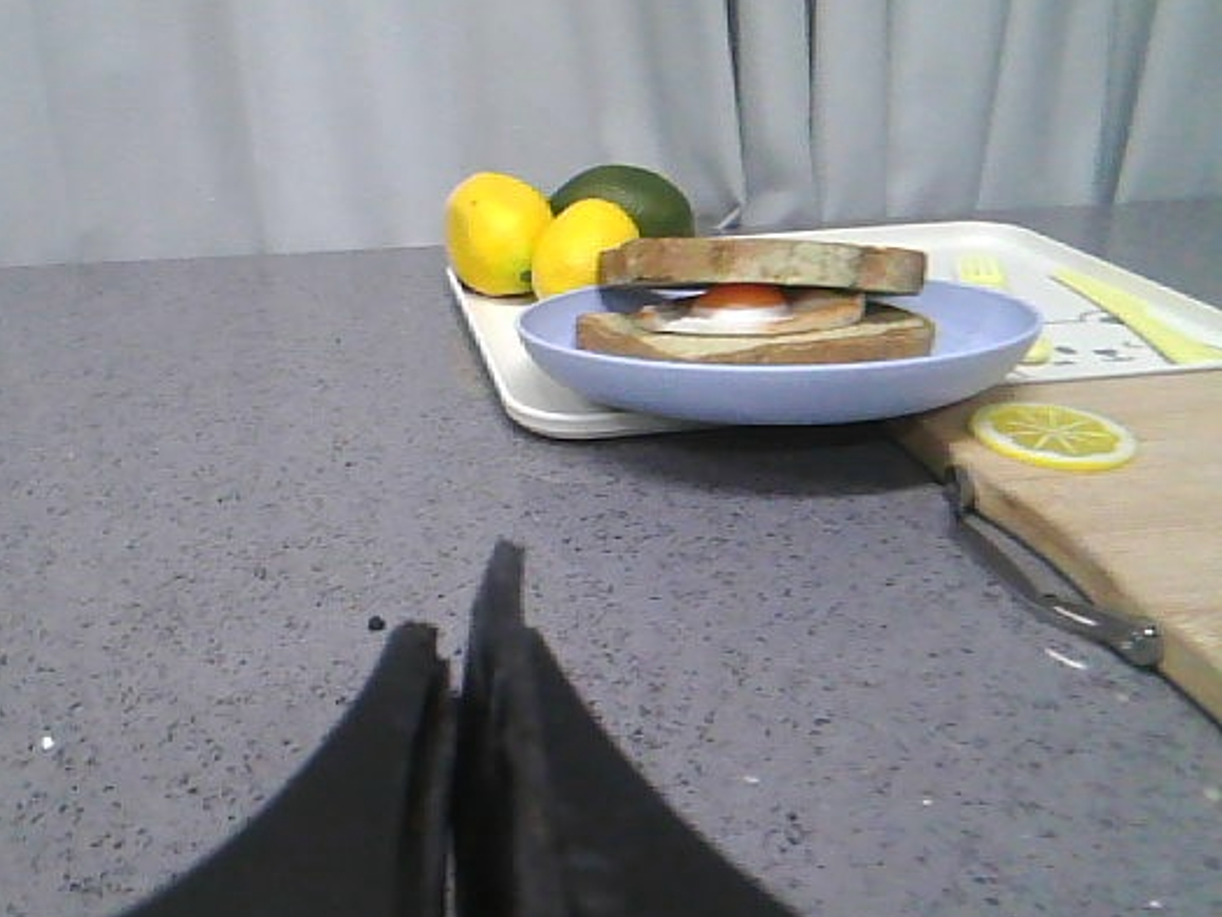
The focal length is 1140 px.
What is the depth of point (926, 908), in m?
0.26
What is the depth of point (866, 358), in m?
0.49
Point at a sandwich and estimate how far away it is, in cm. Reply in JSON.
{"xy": [763, 299], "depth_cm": 50.1}
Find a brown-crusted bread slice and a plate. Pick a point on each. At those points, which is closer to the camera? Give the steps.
Brown-crusted bread slice: at (892, 334), depth ≈ 49.5 cm
Plate: at (840, 395), depth ≈ 42.2 cm
Comparison: 42.2 < 49.5
Closer: plate
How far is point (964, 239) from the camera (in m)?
0.76
